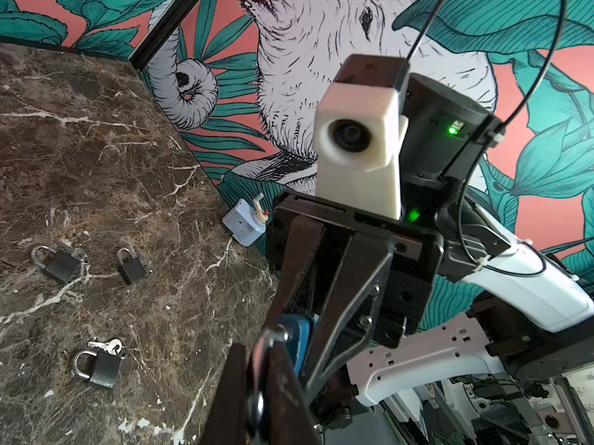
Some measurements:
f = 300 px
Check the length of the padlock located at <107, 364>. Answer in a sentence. The span of the padlock located at <107, 364> along its longest direction is 52 mm.
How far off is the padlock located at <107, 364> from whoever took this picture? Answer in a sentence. From where the picture was taken, the padlock located at <107, 364> is about 347 mm away.
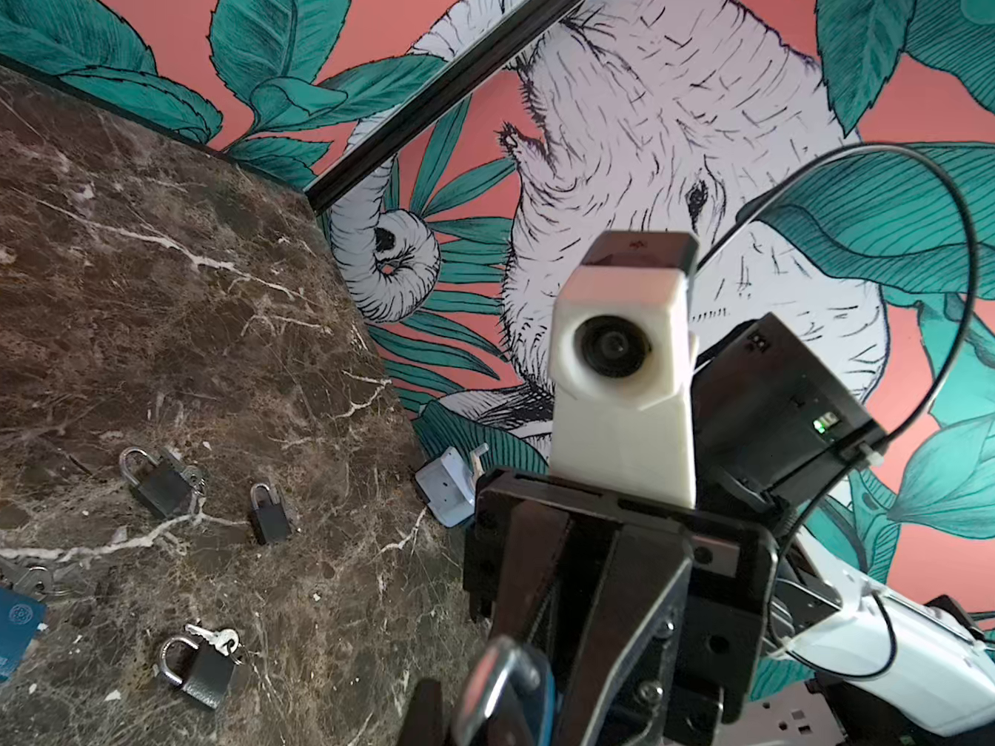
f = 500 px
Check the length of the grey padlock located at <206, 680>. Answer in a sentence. The span of the grey padlock located at <206, 680> along its longest direction is 51 mm.
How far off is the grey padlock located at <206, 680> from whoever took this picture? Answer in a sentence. From where the picture was taken, the grey padlock located at <206, 680> is about 326 mm away.
